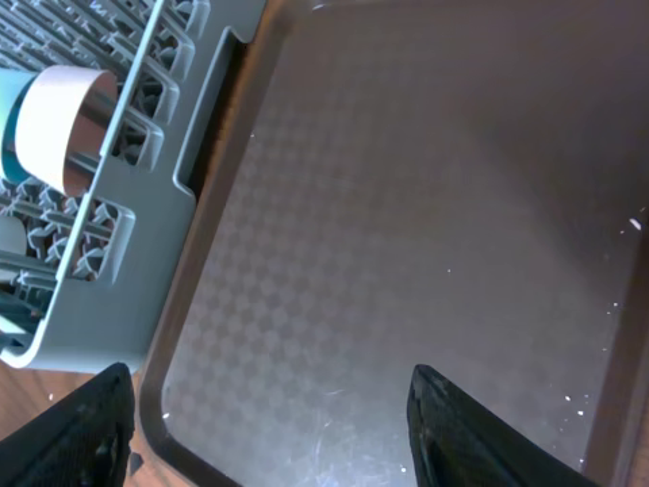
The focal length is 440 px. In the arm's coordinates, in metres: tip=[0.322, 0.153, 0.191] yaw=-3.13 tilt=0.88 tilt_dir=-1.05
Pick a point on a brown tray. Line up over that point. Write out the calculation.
Brown tray: pixel (456, 137)
Where the gripper would land: (438, 390)
Error right in the image ≈ 0.028 m
Error up in the image ≈ 0.159 m
Image right, in the arm's axes = (cos(yaw), sin(yaw)) = (cos(-3.13), sin(-3.13)) = (-1.000, -0.012)
Image up, in the arm's axes = (-sin(yaw), cos(yaw)) = (0.012, -1.000)
Move = error right × image right + error up × image up = 0.028 × (-1.000, -0.012) + 0.159 × (0.012, -1.000) = (-0.026, -0.159) m
Goal = tip + move = (0.322, 0.153) + (-0.026, -0.159) = (0.296, -0.006) m
Length of the move = √((-0.026)² + (-0.159)²) = 0.161 m
Lined up before the move (within 0.02 m)? 0.161 ≥ 0.02, so no
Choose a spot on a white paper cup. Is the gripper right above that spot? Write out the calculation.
White paper cup: pixel (60, 134)
Where the gripper would land: (438, 390)
Error right in the image ≈ -0.241 m
Error up in the image ≈ 0.187 m
Image right, in the arm's axes = (cos(yaw), sin(yaw)) = (cos(-3.13), sin(-3.13)) = (-1.000, -0.012)
Image up, in the arm's axes = (-sin(yaw), cos(yaw)) = (0.012, -1.000)
Move = error right × image right + error up × image up = -0.241 × (-1.000, -0.012) + 0.187 × (0.012, -1.000) = (0.243, -0.184) m
Goal = tip + move = (0.322, 0.153) + (0.243, -0.184) = (0.565, -0.031) m
Length of the move = √(0.243² + (-0.184)²) = 0.305 m
Lined up (within 0.02 m)? 0.305 ≥ 0.02, so no
